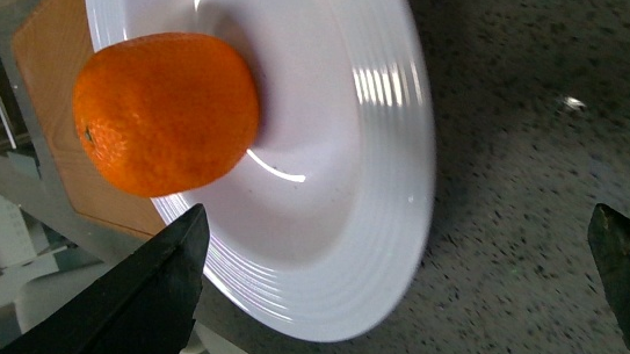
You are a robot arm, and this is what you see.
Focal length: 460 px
Prompt: Splitting the image down the middle and listing items per half, on which half's list, left or right, does the orange at [166, 109] appear?
A) left
B) right
Response: A)

Prompt: Would the orange at [166, 109] be on the left or right hand side of a person looking over the camera's shoulder?
A) right
B) left
Response: B)

